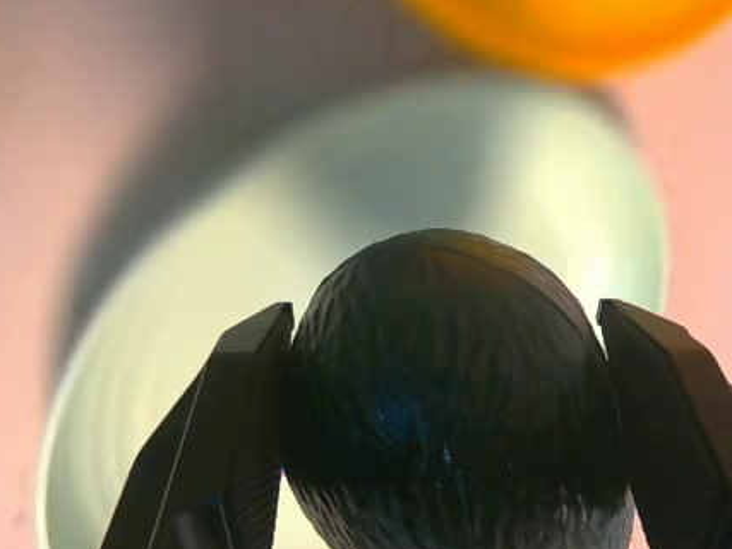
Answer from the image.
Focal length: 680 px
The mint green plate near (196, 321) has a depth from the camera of 17.2 cm.
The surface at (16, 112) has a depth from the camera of 13.1 cm.
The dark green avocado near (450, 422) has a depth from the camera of 9.2 cm.
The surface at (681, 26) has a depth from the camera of 18.5 cm.
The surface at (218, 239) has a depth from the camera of 16.4 cm.
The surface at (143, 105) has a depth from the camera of 14.3 cm.
